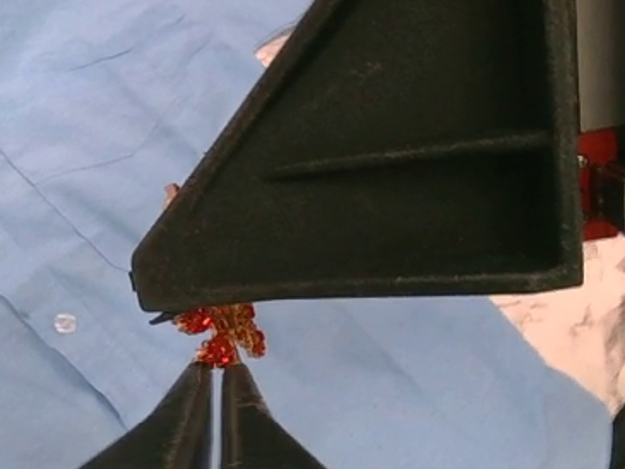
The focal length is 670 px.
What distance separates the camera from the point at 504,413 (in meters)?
0.429

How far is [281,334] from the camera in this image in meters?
0.394

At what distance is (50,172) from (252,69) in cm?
16.2

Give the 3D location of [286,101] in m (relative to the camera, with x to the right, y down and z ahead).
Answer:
(-0.005, -0.023, 0.120)

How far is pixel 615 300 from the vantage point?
0.534 meters

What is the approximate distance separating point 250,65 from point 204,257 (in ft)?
1.191

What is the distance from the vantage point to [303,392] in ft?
1.259

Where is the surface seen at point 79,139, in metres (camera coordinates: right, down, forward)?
(-0.139, -0.057, 0.393)

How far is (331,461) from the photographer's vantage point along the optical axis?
37.2 cm

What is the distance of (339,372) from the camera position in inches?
15.70

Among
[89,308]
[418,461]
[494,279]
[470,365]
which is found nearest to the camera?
[494,279]

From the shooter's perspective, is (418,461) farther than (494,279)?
Yes

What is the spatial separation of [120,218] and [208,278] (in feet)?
0.887

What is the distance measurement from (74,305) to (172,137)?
5.01 inches

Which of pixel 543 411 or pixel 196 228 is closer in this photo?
pixel 196 228

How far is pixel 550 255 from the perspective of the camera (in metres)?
0.112

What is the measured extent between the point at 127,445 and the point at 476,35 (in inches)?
3.31

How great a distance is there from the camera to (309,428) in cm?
37.5

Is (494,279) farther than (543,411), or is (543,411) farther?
(543,411)

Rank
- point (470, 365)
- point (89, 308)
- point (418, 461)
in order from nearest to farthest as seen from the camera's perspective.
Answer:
1. point (89, 308)
2. point (418, 461)
3. point (470, 365)

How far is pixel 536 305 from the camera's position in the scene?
0.499 meters

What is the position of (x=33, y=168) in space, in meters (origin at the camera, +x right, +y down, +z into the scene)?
(-0.160, -0.038, 0.374)

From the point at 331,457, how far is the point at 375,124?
0.960 feet
